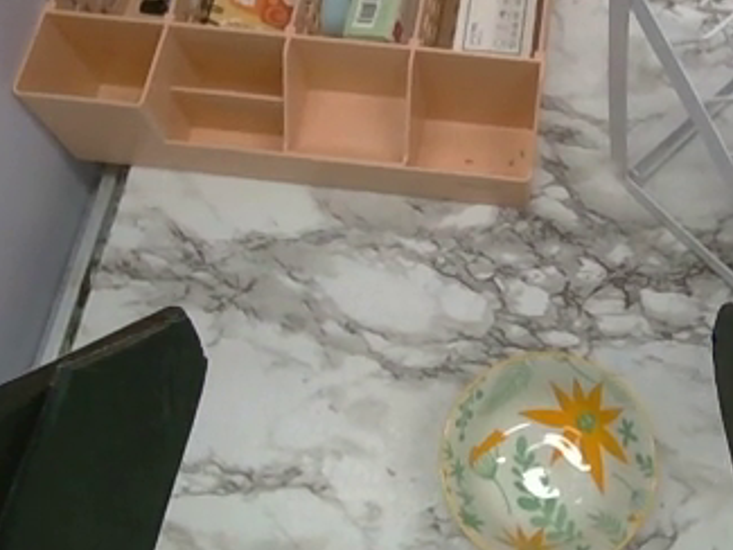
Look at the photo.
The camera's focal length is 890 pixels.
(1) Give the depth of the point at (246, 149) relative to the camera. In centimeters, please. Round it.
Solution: 60 centimeters
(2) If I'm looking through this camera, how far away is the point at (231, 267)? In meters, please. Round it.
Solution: 0.61 meters
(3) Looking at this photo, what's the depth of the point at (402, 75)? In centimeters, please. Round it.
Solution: 58 centimeters
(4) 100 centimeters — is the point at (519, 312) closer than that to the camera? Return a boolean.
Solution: True
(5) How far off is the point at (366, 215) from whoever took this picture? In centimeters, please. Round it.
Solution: 61 centimeters
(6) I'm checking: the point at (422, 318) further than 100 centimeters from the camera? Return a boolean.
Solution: False
